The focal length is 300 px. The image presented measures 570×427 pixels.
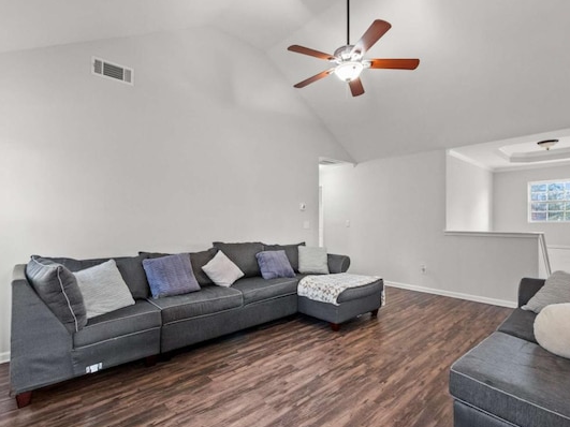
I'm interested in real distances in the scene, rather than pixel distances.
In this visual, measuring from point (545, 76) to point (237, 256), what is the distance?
13.3ft

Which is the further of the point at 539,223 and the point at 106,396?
the point at 539,223

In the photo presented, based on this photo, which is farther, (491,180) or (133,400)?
(491,180)

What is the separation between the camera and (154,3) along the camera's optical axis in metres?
3.00

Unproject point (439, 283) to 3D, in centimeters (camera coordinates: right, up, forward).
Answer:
(257, -117, 492)

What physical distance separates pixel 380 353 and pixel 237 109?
3586 mm

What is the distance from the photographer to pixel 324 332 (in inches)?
129

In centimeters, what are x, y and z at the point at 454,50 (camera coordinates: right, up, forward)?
(194, 186, 345)

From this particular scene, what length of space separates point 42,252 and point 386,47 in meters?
4.35

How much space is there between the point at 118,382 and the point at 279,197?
3.23 meters

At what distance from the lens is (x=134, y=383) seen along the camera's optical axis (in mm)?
2267

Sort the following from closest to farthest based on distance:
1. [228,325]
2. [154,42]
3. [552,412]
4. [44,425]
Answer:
[552,412] < [44,425] < [228,325] < [154,42]

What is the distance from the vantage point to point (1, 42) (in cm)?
257

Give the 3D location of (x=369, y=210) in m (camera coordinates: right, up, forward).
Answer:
(1.69, 0.05, 5.94)

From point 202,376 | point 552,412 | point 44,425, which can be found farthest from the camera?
point 202,376

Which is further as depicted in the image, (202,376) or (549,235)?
(549,235)

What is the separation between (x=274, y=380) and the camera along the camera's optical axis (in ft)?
7.48

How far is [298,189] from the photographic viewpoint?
16.9 ft

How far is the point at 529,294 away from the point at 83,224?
422 cm

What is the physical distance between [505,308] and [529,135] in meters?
2.41

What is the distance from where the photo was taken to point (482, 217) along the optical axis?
6477 millimetres

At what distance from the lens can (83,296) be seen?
2.38 meters

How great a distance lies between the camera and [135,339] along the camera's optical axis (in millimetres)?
2396
